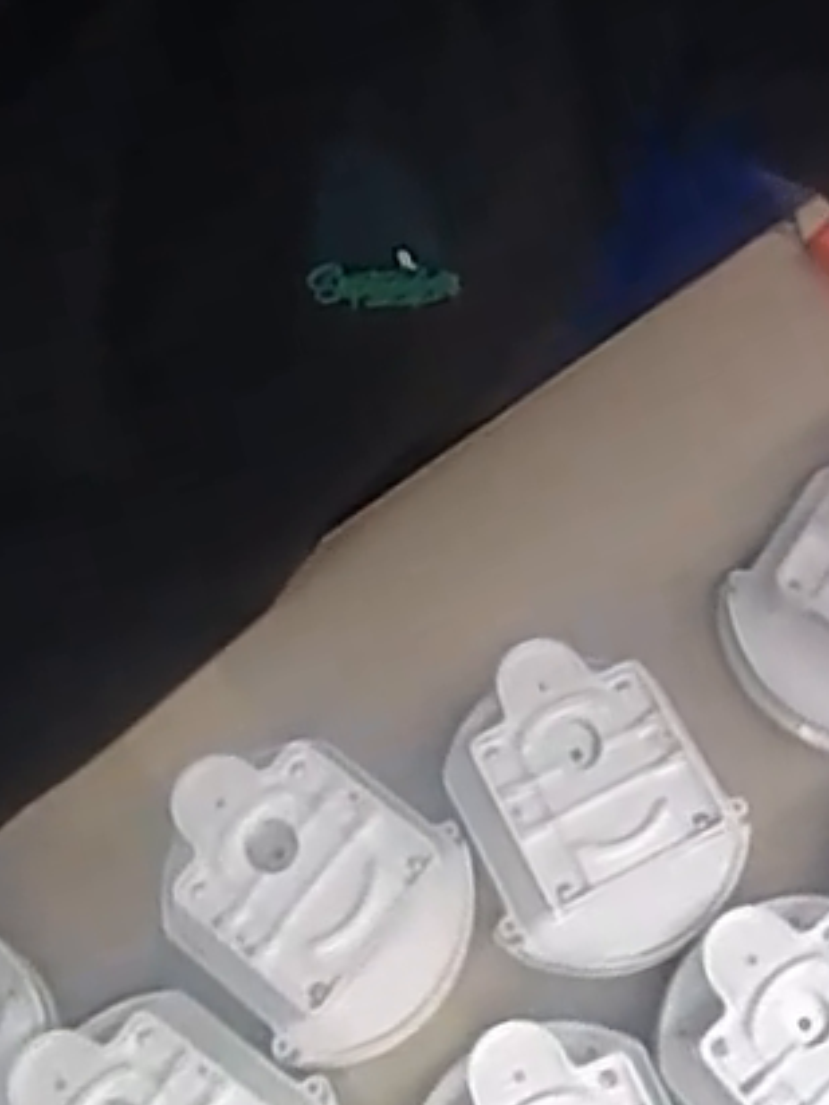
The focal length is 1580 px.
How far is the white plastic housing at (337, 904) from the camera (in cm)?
35.8
